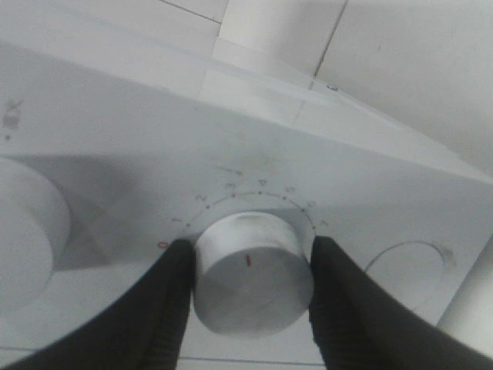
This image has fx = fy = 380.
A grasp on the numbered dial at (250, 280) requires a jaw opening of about 3.2 centimetres.
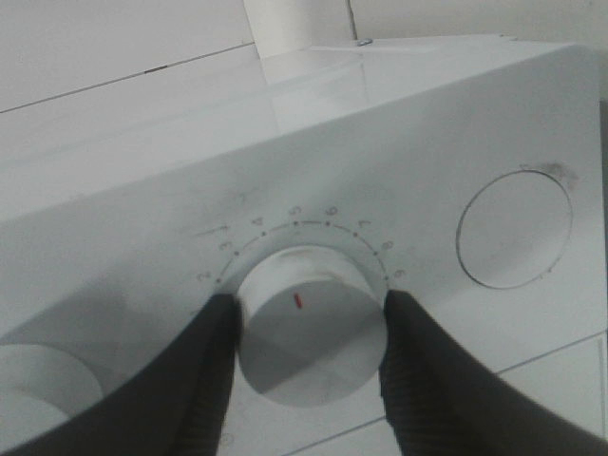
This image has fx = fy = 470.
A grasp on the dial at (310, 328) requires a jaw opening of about 3.3 centimetres.
